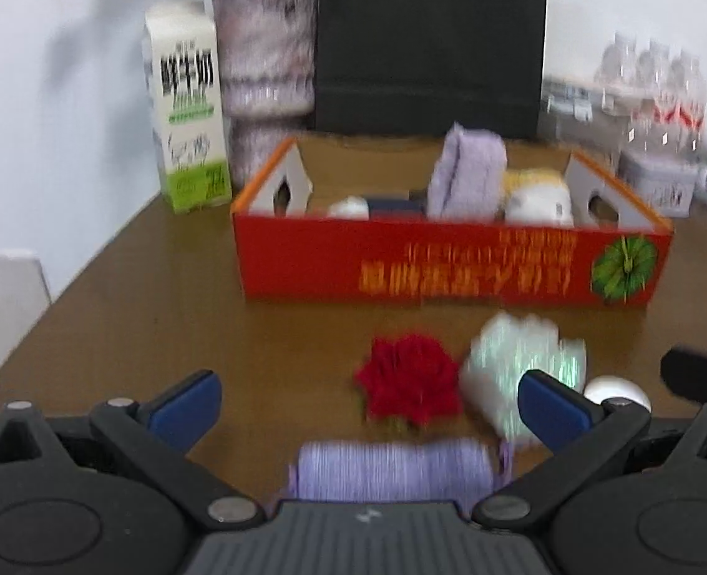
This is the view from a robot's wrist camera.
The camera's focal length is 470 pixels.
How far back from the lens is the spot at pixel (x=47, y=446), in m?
0.070m

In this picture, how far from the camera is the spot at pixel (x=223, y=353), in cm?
29.3cm

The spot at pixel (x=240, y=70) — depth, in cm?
45.6cm

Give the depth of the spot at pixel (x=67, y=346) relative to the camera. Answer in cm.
29.1cm

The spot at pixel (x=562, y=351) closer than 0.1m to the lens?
no

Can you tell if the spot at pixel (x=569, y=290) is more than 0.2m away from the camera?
yes

